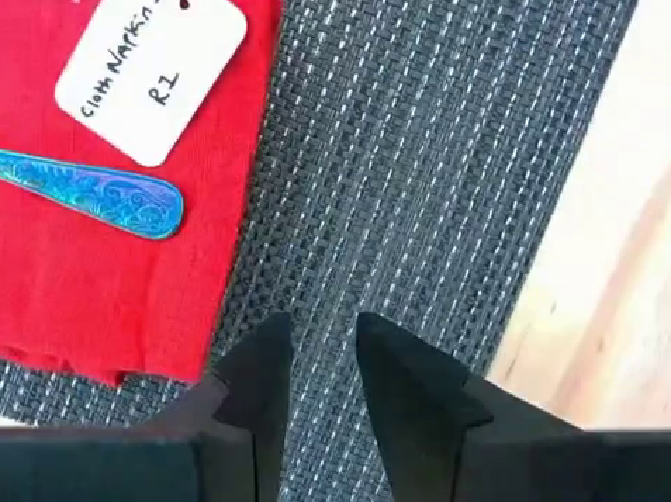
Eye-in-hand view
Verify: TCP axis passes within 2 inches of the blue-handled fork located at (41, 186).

No.

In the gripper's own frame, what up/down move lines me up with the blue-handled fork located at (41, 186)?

1.1 inches up.

